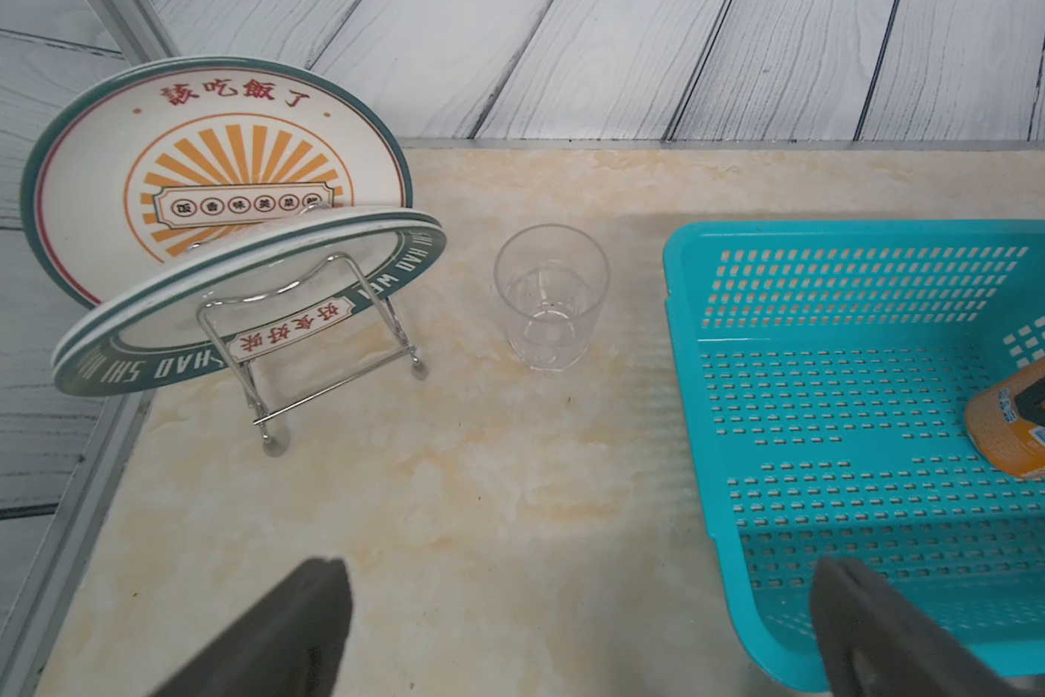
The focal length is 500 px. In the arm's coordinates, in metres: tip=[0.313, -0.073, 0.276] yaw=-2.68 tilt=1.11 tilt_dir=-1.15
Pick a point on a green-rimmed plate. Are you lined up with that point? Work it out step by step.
Green-rimmed plate: pixel (196, 149)
Going straight down, the gripper lands at: (532, 645)
Gap right in the image: about -0.200 m
Gap up in the image: about 0.210 m
Image right, in the arm's axes = (cos(yaw), sin(yaw)) = (cos(-2.68), sin(-2.68)) = (-0.895, -0.445)
Image up, in the arm's axes = (-sin(yaw), cos(yaw)) = (0.445, -0.895)
Move = gap right * image right + gap up * image up = -0.200 * (-0.895, -0.445) + 0.210 * (0.445, -0.895) = (0.272, -0.099) m
Target = tip + move = (0.313, -0.073) + (0.272, -0.099) = (0.585, -0.172) m
Length of the move = sqrt(0.272^2 + (-0.099)^2) = 0.289 m
Lined up (within 0.02 m)? 0.289 >= 0.02, so no
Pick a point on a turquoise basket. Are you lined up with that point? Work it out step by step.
Turquoise basket: pixel (844, 330)
Going straight down, the gripper lands at: (532, 645)
Gap right in the image: about 0.261 m
Gap up in the image: about 0.210 m
Image right, in the arm's axes = (cos(yaw), sin(yaw)) = (cos(-2.68), sin(-2.68)) = (-0.895, -0.445)
Image up, in the arm's axes = (-sin(yaw), cos(yaw)) = (0.445, -0.895)
Move = gap right * image right + gap up * image up = 0.261 * (-0.895, -0.445) + 0.210 * (0.445, -0.895) = (-0.140, -0.304) m
Target = tip + move = (0.313, -0.073) + (-0.140, -0.304) = (0.173, -0.377) m
Length of the move = sqrt((-0.140)^2 + (-0.304)^2) = 0.335 m
Lined up (within 0.02 m)? 0.335 >= 0.02, so no
